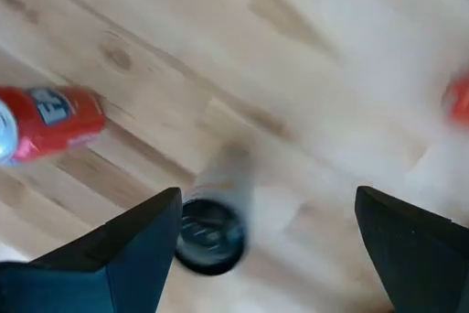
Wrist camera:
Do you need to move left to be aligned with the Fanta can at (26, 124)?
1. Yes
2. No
1. Yes
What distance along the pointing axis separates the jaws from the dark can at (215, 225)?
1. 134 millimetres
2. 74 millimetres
2. 74 millimetres
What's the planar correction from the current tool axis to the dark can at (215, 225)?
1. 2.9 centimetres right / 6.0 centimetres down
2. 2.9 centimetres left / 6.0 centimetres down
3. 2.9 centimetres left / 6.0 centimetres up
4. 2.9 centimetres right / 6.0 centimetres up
2. 2.9 centimetres left / 6.0 centimetres down
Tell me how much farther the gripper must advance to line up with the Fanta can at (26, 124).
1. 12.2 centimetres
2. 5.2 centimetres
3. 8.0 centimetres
1. 12.2 centimetres
